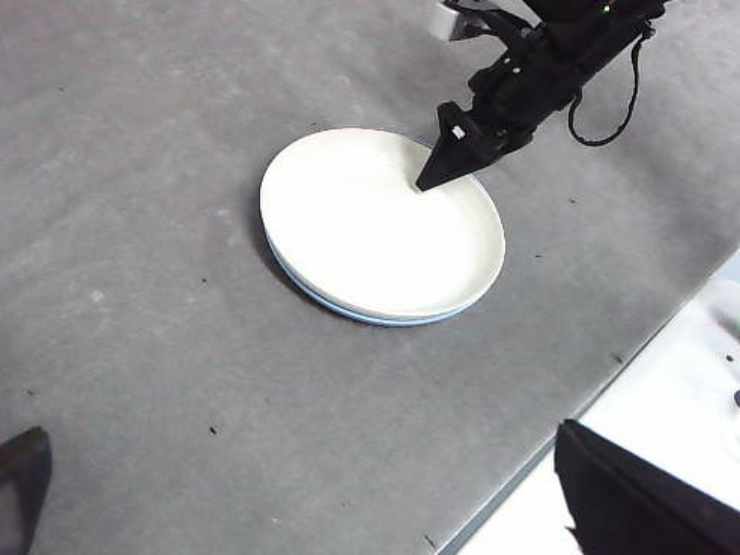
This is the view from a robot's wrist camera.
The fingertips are 33 cm off the tabletop.
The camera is 45 cm above the tabletop.
